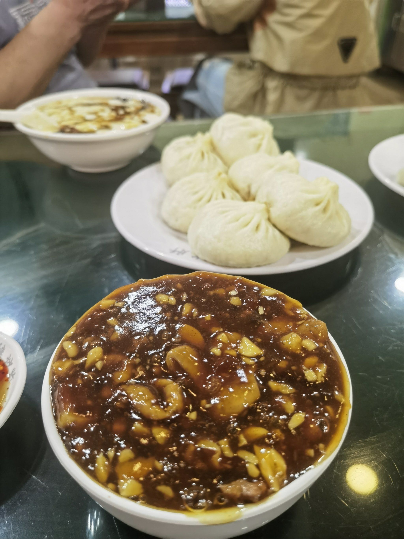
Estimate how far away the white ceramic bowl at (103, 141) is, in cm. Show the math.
Opposite edges: (15, 128), (169, 115)
Physical size ~ 15.3 cm
Apparent size = sqrt((169 - 15)**2 + (128 - 115)**2) = 155 px
Focal length ~ 420 px
Distance = focal length * physical size / apparent size = 420 * 15.3 / 155 = 41.5 cm
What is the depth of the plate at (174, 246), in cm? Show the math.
Opposite edges: (112, 222), (373, 215)
Physical size ~ 21.0 cm
Apparent size = sqrt((373 - 112)**2 + (222 - 215)**2) = 261 px
Distance = focal length * physical size / apparent size = 420 * 21.0 / 261 = 33.8 cm
